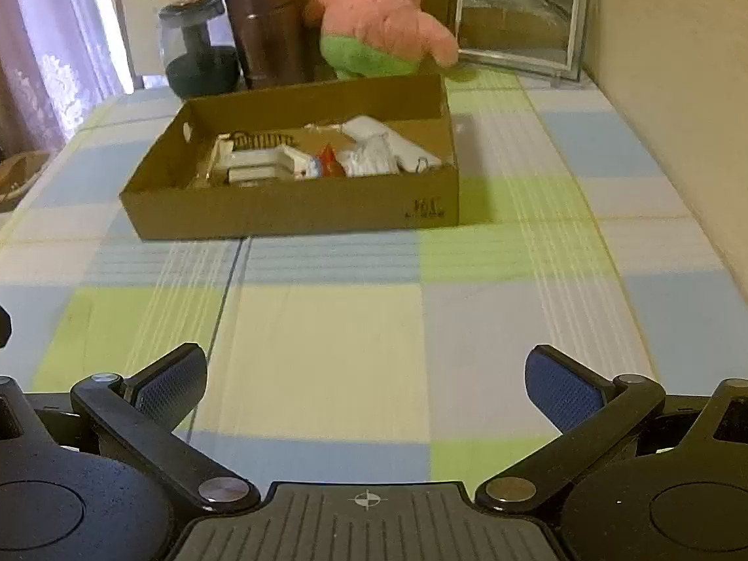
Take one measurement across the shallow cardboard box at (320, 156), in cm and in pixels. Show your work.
Real span: about 36.1 cm
Endpoints: (137, 168), (454, 149)
Span in pixels = sqrt((454 - 137)^2 + (168 - 149)^2) = 318 px
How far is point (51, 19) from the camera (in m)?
1.463
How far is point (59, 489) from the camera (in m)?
0.049
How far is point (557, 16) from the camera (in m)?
0.621
